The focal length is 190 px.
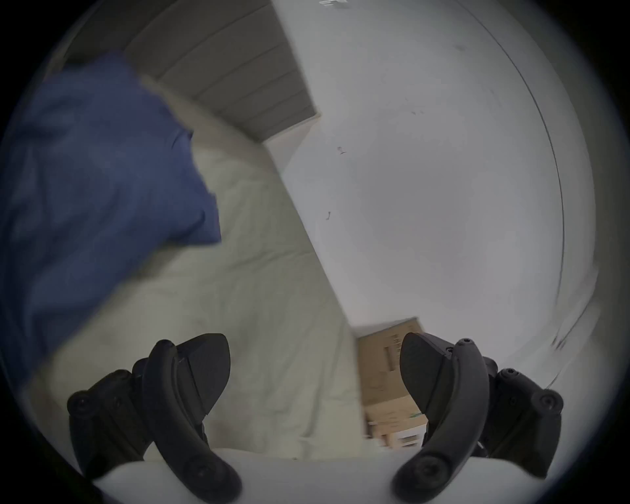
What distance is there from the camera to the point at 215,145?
1.497 feet

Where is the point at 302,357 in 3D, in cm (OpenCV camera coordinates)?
(-3.5, 29.2, 46.7)

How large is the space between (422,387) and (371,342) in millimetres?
1332

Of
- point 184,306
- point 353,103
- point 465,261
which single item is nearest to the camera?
point 184,306

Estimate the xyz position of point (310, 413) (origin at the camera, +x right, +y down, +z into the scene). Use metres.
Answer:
(-0.013, 0.405, 0.357)

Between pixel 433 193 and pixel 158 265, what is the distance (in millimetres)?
1277

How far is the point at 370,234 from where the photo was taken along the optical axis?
1098 millimetres

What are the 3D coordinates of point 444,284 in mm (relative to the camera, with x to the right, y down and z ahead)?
(914, 225, 1108)

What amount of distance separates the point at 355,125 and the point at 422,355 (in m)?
1.19

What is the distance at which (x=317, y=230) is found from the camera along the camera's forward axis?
3.730 feet

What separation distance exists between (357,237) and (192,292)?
98.6cm

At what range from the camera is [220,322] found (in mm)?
284

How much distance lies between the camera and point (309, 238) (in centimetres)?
108.7

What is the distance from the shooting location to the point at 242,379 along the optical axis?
262mm

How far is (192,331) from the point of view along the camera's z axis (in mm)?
224

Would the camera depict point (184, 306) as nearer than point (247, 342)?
Yes

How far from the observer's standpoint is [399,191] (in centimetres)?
99.9

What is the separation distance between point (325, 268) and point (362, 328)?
0.57m

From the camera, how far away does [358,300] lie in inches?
48.45

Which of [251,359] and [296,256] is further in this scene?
[296,256]

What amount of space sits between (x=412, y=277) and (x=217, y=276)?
1166 mm

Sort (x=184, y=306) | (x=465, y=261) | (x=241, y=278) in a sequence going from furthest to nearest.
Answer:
(x=465, y=261) → (x=241, y=278) → (x=184, y=306)

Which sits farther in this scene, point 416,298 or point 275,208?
point 416,298
